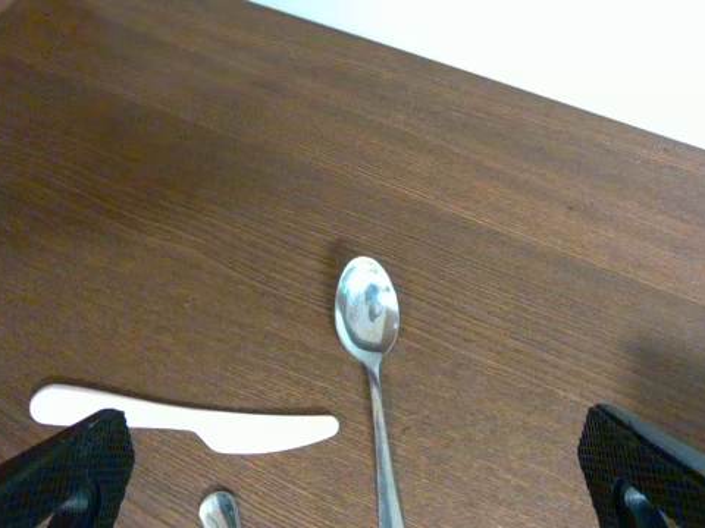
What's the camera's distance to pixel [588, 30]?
35.3 cm
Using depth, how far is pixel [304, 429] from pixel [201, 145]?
22.7 cm
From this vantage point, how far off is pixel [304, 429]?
28.0 cm
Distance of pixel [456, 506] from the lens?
26.6 cm
